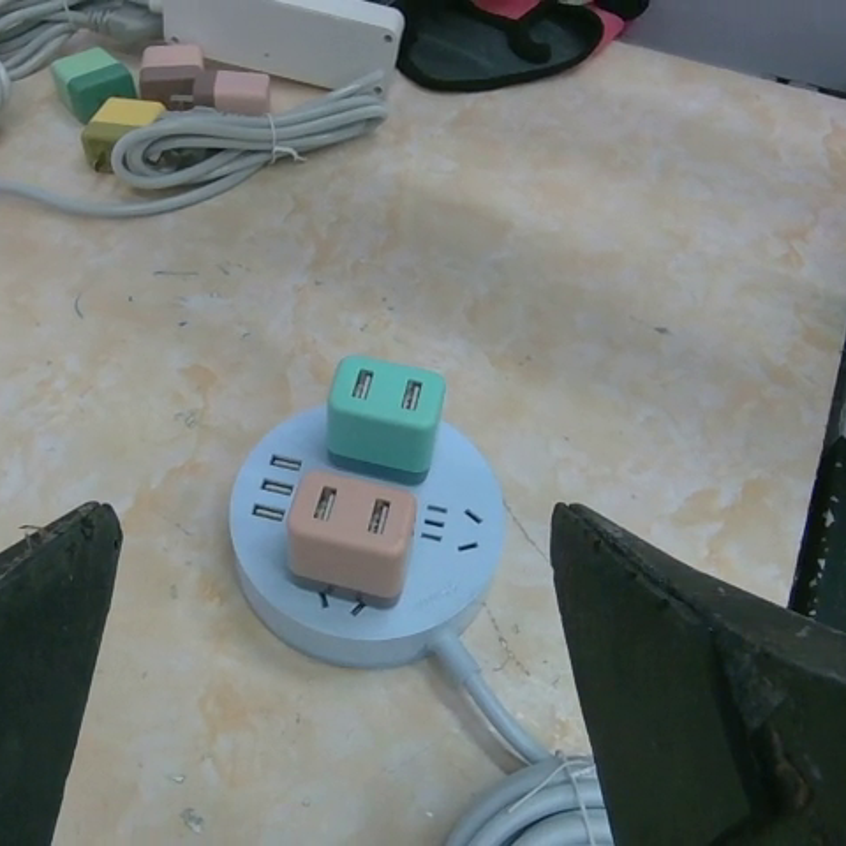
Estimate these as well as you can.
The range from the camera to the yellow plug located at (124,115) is 46.4 centimeters.
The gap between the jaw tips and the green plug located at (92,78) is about 44.7 centimeters.
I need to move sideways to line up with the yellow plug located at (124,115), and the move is 12.7 centimeters to the left.
